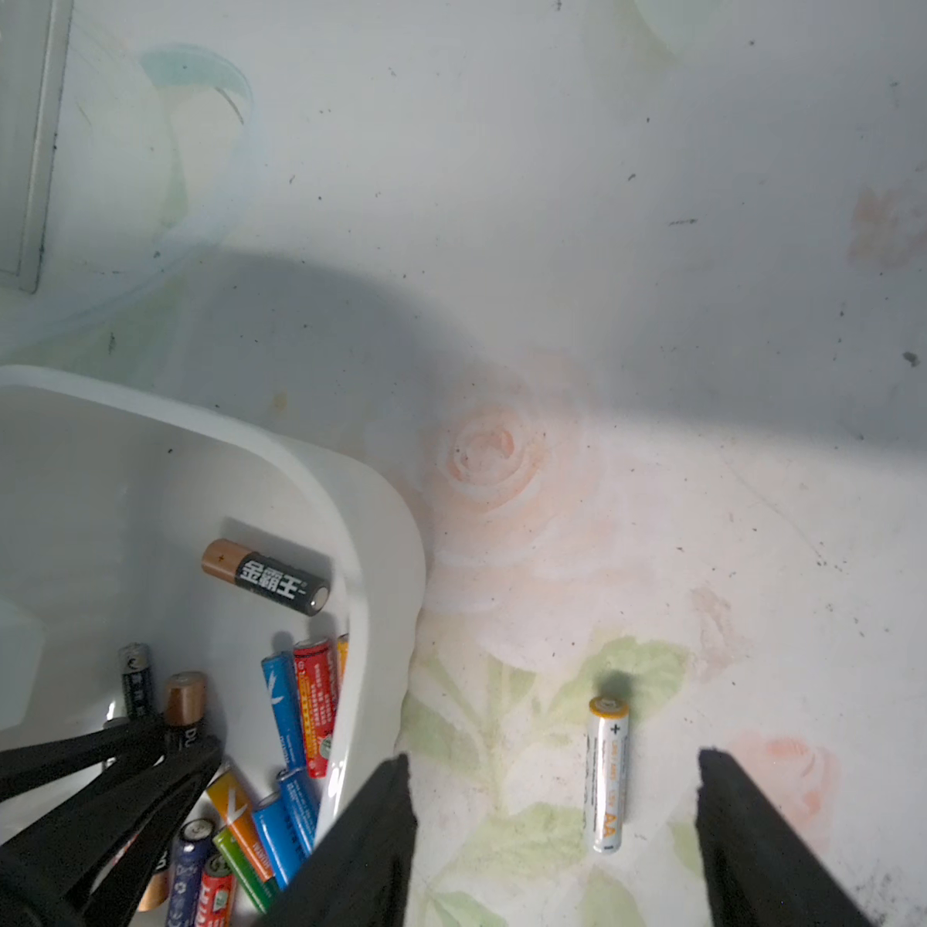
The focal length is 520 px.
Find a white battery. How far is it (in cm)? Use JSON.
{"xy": [609, 709], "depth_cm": 18.4}
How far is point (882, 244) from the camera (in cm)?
16.7
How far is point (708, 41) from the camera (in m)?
0.174
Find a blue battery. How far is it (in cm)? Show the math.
Position in the image: (280, 674)
Endpoints: (274, 654), (302, 768)
Size in pixels = √((302 - 274)² + (768 - 654)²) = 117 px
True size ≈ 4.5 cm
Distance from the camera = focal length · true size / size in pixels = 520 · 4.5 / 117 = 20.0 cm
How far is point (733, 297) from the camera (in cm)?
17.7
